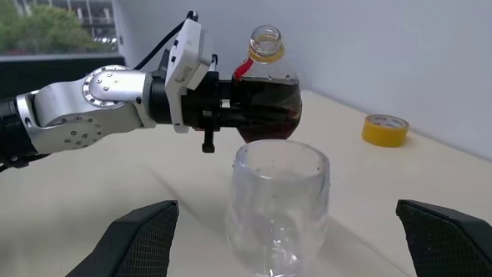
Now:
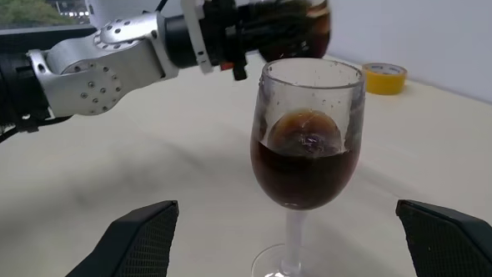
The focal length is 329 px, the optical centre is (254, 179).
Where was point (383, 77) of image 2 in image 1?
[385, 129]
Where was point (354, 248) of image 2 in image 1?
out of view
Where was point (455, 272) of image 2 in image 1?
on the gripper
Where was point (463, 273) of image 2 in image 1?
on the gripper
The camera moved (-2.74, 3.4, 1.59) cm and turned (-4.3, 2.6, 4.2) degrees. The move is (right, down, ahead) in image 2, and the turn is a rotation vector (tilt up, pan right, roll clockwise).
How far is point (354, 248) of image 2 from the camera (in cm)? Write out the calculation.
Same point in image 1: out of view, so can't triangulate
Depth by eye ≈ 31.7 cm
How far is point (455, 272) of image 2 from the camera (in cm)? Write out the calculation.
Same point in image 1: it moves with the camera, so can't triangulate
Depth by eye ≈ 7.5 cm
